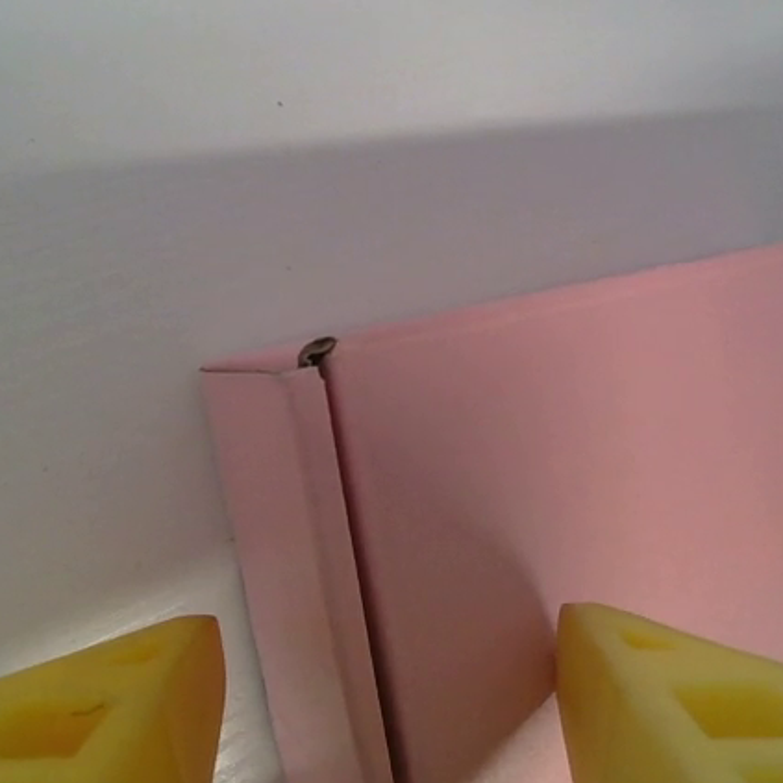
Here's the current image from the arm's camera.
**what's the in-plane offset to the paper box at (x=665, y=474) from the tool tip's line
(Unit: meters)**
right by 0.044 and up by 0.010

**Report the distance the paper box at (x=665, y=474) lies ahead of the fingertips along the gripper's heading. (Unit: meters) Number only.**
0.025

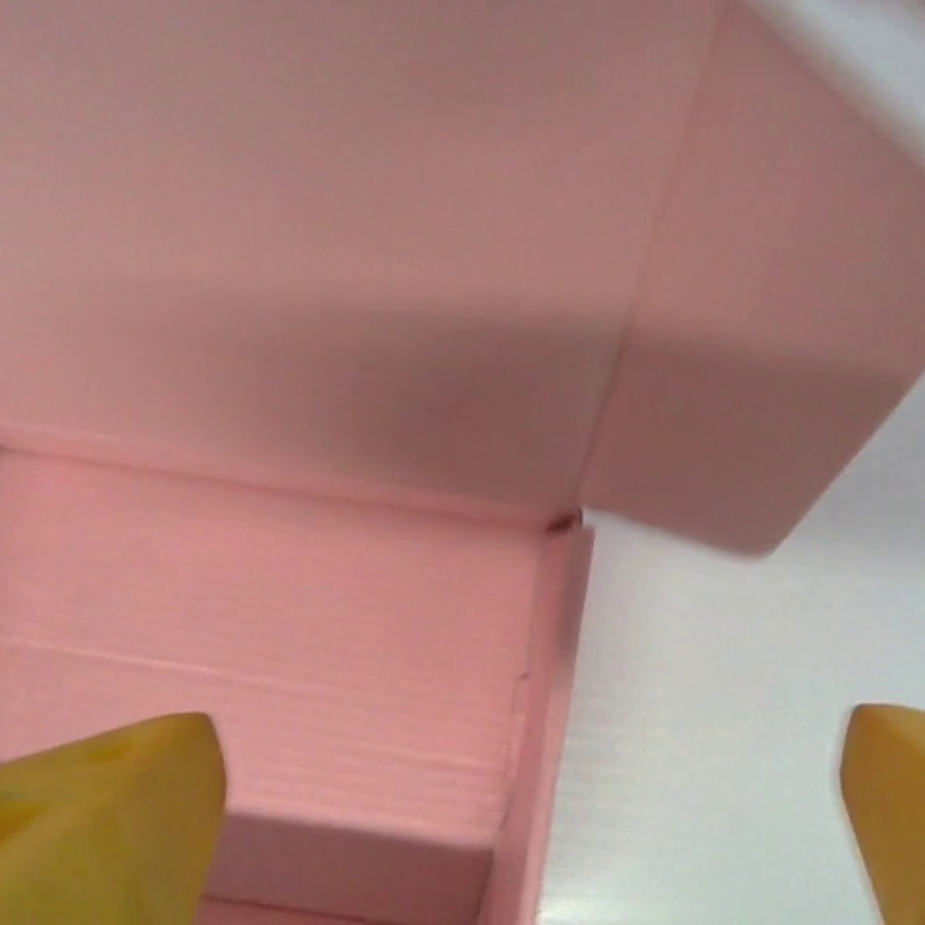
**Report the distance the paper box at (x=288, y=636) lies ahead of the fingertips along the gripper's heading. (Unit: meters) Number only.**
0.073

